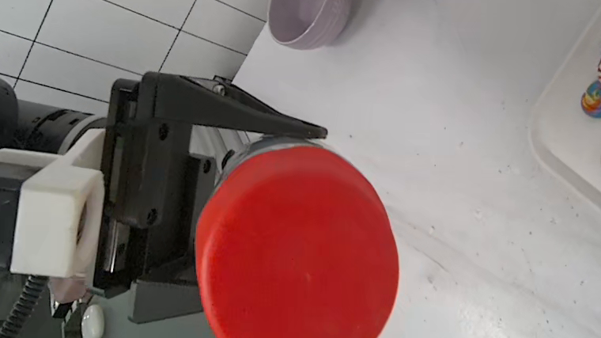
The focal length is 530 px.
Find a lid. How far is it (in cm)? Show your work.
Location: (293, 228)
Endpoints: (198, 281), (395, 247)
Span in the image = sqrt((395 - 198)^2 + (281 - 247)^2) = 200 px
True span: about 6.2 cm
Depth = focal length * true span / span in the image = 530 * 6.2 / 200 = 16.4 cm
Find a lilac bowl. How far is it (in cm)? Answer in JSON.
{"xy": [299, 4], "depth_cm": 66.2}
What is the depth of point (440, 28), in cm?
53.4
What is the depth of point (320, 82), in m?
0.65
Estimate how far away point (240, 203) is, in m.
0.17
